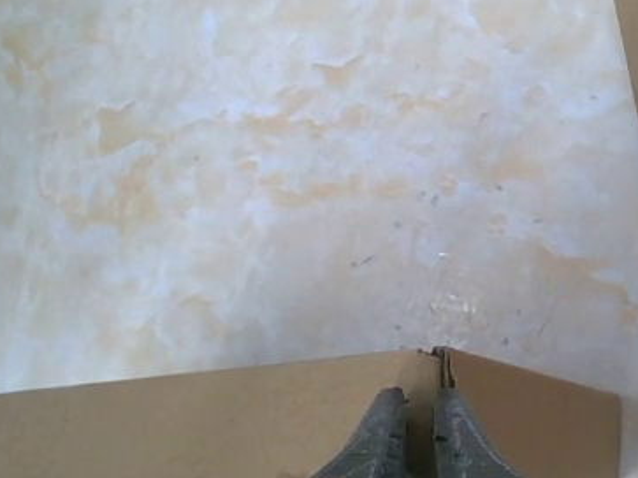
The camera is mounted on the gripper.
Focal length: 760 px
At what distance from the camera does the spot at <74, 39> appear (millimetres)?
around 489 millimeters
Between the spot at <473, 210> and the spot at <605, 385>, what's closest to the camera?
the spot at <605, 385>
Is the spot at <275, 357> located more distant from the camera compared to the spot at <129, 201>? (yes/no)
no
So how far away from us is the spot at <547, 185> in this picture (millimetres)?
around 282 millimeters
